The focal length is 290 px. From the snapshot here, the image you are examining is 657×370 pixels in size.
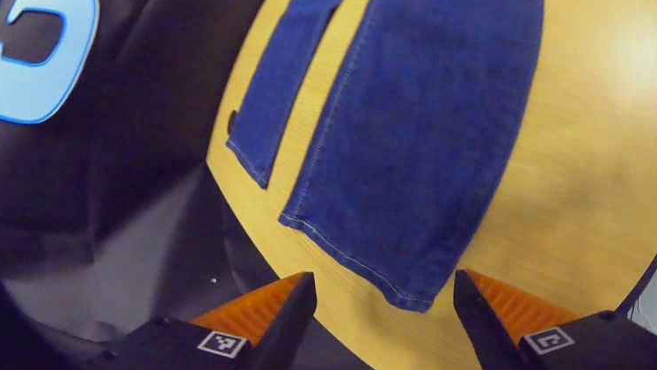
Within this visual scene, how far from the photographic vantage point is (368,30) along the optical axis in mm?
256

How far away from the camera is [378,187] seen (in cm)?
24.3

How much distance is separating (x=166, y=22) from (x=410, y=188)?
2.203ft

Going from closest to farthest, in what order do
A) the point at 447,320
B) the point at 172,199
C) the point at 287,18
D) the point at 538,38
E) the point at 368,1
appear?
1. the point at 538,38
2. the point at 447,320
3. the point at 368,1
4. the point at 287,18
5. the point at 172,199

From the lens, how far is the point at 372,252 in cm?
24.6

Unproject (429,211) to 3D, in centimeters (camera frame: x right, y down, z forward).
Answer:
(7.5, 2.4, 20.1)

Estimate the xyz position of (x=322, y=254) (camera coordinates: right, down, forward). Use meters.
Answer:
(-0.009, 0.087, 0.306)

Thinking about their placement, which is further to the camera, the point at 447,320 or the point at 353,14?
the point at 353,14

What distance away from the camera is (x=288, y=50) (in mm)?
410

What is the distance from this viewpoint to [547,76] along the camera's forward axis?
4.95 inches

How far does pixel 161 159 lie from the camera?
2.137ft

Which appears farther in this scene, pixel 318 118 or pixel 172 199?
pixel 172 199

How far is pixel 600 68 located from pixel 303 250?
1.148 ft

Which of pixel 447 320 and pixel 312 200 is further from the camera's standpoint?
pixel 312 200

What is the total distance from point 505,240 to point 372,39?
0.247 m

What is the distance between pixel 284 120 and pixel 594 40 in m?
0.372

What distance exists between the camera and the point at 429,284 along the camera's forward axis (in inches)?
7.81

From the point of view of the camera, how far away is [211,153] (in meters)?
0.707

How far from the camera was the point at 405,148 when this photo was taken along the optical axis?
220 millimetres

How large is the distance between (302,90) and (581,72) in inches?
12.92

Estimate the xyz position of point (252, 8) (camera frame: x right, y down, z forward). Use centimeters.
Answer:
(-22.5, -50.2, 58.1)

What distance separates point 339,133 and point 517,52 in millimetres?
191

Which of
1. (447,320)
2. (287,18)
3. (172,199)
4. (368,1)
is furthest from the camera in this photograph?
(172,199)
